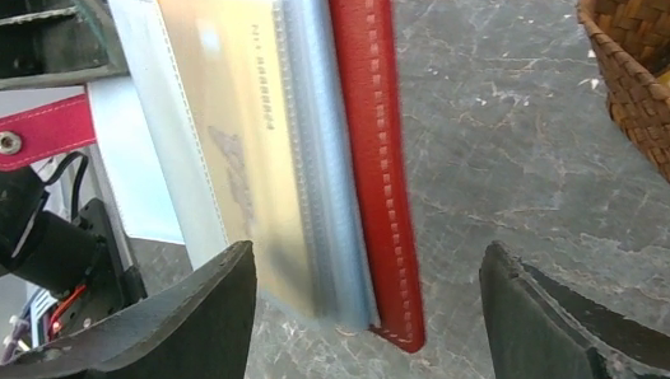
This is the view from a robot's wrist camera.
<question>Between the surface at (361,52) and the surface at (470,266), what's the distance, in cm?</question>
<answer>21.9 centimetres</answer>
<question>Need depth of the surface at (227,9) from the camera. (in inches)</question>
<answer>4.9 inches</answer>
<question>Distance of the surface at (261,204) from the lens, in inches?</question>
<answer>5.6 inches</answer>
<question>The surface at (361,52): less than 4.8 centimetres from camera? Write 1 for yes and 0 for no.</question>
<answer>0</answer>
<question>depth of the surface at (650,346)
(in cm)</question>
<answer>7.5 centimetres</answer>
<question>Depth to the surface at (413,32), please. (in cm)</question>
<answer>45.9 centimetres</answer>
